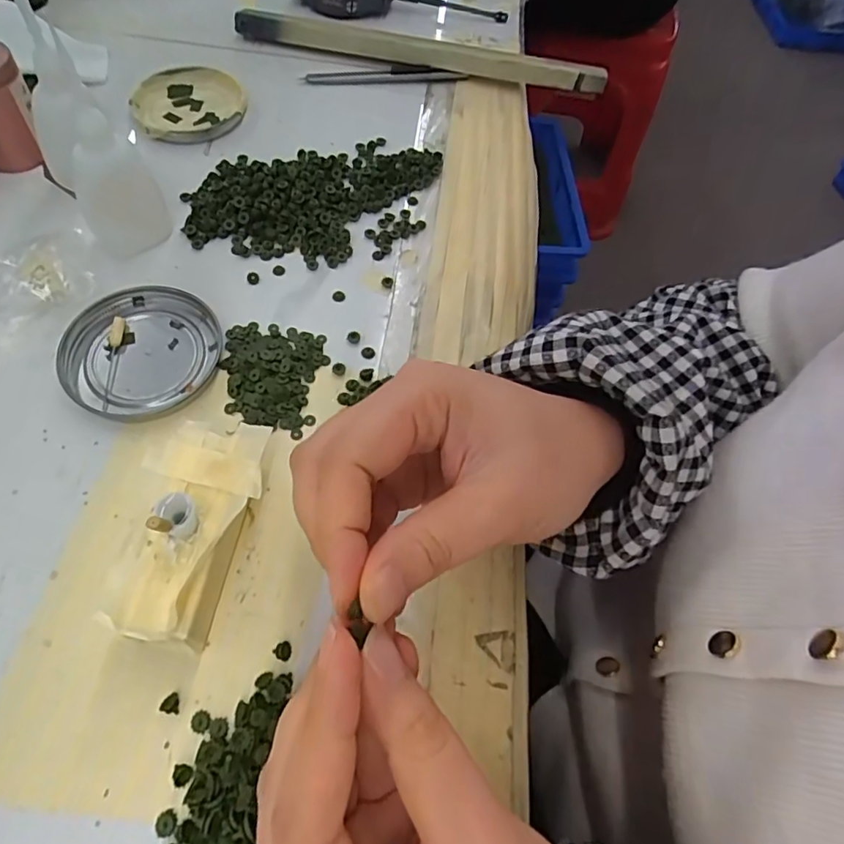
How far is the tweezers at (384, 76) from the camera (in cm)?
44.6
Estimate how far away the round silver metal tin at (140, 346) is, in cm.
29.3
